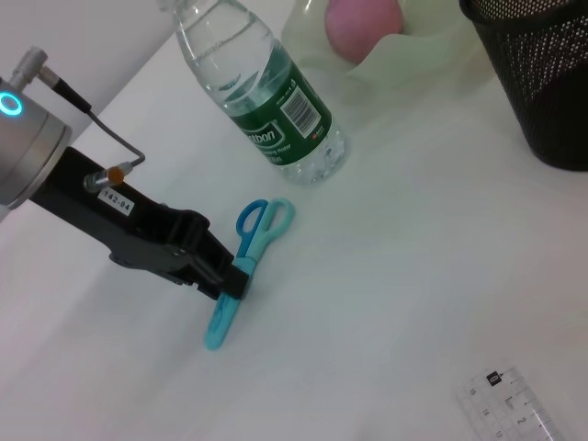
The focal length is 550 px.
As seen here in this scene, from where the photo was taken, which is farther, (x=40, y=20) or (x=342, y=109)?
(x=40, y=20)

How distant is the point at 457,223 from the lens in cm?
32.4

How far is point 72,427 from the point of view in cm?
41.4

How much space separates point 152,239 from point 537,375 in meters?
0.21

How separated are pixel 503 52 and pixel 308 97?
5.97 inches

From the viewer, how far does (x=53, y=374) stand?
0.47 metres

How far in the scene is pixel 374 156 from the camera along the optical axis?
1.319 feet

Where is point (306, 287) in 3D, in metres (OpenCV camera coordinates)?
(0.004, 0.043, 0.363)

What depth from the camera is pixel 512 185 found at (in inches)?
12.55

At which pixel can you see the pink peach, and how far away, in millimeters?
(361, 24), 433 millimeters

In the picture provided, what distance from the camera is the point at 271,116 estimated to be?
1.218ft

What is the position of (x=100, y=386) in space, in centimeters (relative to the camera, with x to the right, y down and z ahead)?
(-15.1, 12.5, 42.5)

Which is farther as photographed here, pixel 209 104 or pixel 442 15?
pixel 209 104

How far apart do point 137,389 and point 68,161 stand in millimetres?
184

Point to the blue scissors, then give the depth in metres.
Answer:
(245, 263), 0.400 metres

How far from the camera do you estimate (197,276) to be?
0.36 meters

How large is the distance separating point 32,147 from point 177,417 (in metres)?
0.19

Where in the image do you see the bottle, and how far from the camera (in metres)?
(265, 98), 0.363 metres

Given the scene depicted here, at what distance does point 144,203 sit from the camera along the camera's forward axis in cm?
31.9
